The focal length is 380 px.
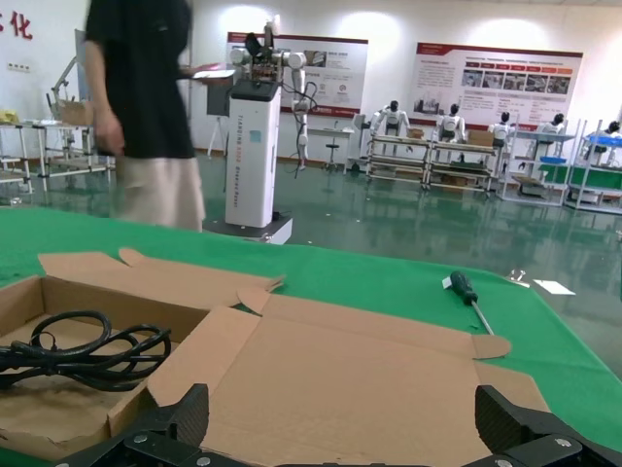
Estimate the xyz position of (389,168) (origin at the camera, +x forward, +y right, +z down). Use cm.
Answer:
(623.8, 124.5, -109.7)

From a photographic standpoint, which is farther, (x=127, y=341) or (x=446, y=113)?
(x=446, y=113)

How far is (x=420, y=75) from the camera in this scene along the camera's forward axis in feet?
20.184

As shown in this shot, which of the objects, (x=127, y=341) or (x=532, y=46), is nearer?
(x=127, y=341)

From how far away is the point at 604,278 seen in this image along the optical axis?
3.092m

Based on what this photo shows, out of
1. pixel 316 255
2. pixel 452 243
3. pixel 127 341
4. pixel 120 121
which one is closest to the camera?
pixel 127 341

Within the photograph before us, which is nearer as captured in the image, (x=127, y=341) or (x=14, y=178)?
(x=127, y=341)

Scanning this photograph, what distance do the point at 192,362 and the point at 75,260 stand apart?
0.342 metres

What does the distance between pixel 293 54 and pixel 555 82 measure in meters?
5.294

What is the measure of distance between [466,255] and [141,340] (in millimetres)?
3244

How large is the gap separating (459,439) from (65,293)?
18.43 inches

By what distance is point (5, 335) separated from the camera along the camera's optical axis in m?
0.432

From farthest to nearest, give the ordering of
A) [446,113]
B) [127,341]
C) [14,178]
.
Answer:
[446,113], [14,178], [127,341]

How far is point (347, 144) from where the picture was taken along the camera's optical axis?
647.6 cm

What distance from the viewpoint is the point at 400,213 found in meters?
4.402

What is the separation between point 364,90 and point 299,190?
8.063ft

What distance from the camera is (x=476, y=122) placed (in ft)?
20.292

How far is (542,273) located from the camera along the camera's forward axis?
3.081 m

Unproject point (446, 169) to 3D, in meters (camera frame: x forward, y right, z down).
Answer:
(5.952, 2.089, -1.034)

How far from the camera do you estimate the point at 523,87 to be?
596.2 cm

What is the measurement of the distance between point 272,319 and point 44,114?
5905 mm

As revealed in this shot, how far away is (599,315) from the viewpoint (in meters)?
2.472

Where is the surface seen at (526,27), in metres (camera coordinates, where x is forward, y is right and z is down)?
(5.778, 3.272, -3.194)
